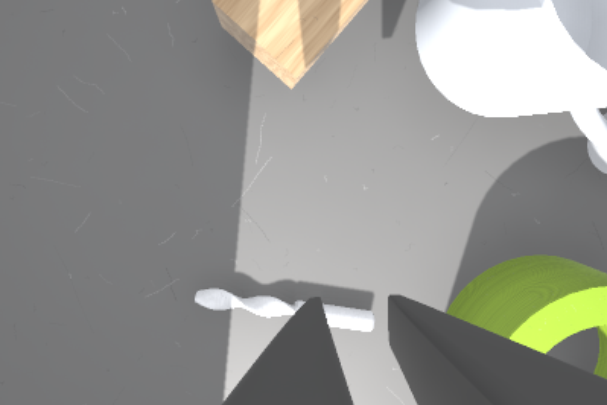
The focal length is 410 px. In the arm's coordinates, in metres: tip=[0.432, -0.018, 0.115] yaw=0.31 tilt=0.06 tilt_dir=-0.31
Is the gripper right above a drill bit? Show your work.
Drill bit: at (283, 308)
Spot straight below the gripper: (322, 254)
Error right in the image ≈ -0.022 m
Error up in the image ≈ -0.025 m
Image right, in the arm's axes = (cos(yaw), sin(yaw)) = (cos(0.31), sin(0.31)) = (0.952, 0.305)
Image up, in the arm's axes = (-sin(yaw), cos(yaw)) = (-0.305, 0.952)
Move = error right * image right + error up * image up = -0.022 * (0.952, 0.305) + (-0.025) * (-0.305, 0.952) = (-0.013, -0.031) m
Target = tip + move = (0.432, -0.018) + (-0.013, -0.031) = (0.419, -0.049) m
Distance to move = sqrt((-0.013)^2 + (-0.031)^2) = 0.034 m
Lined up (within 0.02 m)? 0.034 >= 0.02, so no
